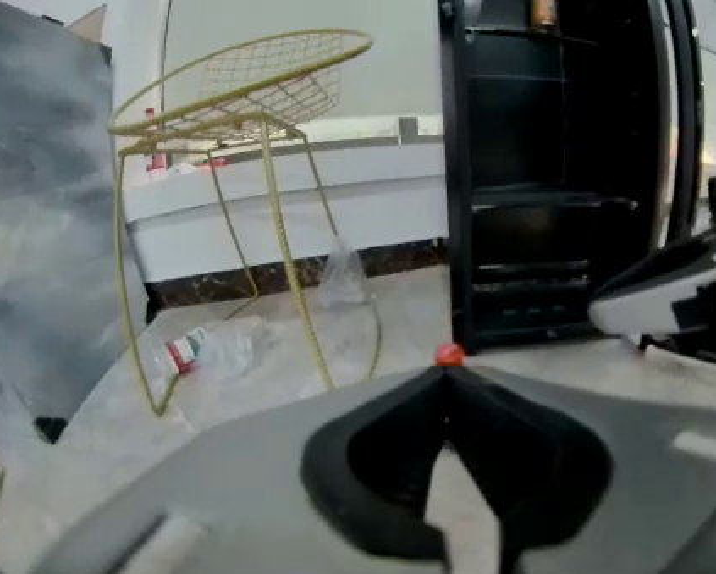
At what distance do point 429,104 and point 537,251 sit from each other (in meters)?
0.65

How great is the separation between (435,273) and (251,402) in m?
0.56

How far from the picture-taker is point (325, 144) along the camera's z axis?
78.1 cm

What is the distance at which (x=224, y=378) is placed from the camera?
50.6 cm

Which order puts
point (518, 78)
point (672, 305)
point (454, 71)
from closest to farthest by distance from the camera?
point (672, 305), point (454, 71), point (518, 78)

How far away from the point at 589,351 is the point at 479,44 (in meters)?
0.68

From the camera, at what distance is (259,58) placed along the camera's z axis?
2.231 feet

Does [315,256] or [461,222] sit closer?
[461,222]

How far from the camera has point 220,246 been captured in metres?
0.74

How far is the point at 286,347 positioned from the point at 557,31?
0.93 metres

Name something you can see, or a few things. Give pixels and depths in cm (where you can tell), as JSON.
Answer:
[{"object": "small can", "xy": [545, 7]}, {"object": "gold wire stand", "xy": [249, 90]}, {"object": "black fridge", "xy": [561, 97], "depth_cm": 35.2}, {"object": "crushed plastic bottle", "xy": [205, 349]}]

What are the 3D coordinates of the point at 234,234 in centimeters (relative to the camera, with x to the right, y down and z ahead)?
(-33.0, -12.7, 67.6)

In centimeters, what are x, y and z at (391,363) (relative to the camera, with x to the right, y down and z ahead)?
(5.7, 13.9, 46.8)

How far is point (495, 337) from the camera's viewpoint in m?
0.39

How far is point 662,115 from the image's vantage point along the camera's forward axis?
143 millimetres

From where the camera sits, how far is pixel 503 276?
0.48 metres

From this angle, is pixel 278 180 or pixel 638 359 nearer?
pixel 638 359

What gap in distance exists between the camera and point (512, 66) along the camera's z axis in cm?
35.4
